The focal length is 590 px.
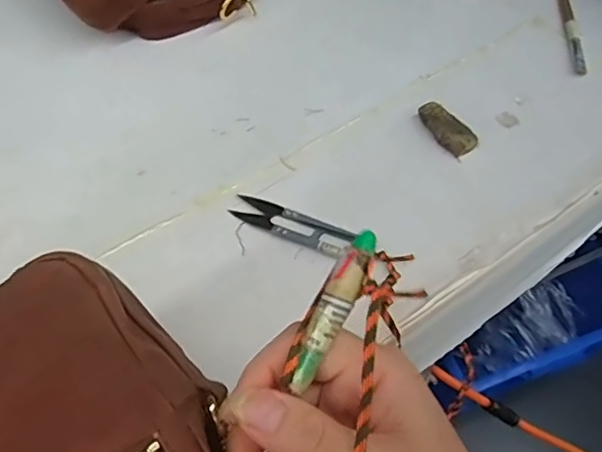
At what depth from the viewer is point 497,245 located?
15.34 inches

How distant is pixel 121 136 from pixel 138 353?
0.257 meters

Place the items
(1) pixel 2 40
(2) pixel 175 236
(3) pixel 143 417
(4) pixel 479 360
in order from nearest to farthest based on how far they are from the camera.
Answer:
1. (3) pixel 143 417
2. (2) pixel 175 236
3. (1) pixel 2 40
4. (4) pixel 479 360

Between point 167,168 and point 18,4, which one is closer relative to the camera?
point 167,168

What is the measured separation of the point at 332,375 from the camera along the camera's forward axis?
23.8 cm

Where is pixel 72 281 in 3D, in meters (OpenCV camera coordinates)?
(-0.087, 0.021, 0.228)

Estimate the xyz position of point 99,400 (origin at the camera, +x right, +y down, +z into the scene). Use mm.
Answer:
(-69, 60, 207)

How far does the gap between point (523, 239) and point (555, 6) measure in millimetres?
274

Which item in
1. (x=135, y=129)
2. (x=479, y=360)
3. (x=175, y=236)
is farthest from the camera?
(x=479, y=360)

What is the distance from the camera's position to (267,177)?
0.428 metres

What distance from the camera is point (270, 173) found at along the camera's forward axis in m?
0.430

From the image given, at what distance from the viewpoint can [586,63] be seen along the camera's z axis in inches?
18.93

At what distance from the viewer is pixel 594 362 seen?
125.9 cm

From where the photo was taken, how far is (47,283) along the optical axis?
8.81 inches

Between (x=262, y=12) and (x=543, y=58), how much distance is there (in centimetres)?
25.0

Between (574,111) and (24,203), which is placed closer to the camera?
(24,203)

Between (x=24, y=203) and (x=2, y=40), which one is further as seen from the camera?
(x=2, y=40)

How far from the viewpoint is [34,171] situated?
1.402ft

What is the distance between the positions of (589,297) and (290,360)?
1014 millimetres

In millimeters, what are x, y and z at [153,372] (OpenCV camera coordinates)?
(-56, 55, 225)

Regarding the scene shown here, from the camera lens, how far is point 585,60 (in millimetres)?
482

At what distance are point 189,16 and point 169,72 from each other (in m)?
0.060

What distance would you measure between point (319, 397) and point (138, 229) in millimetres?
207
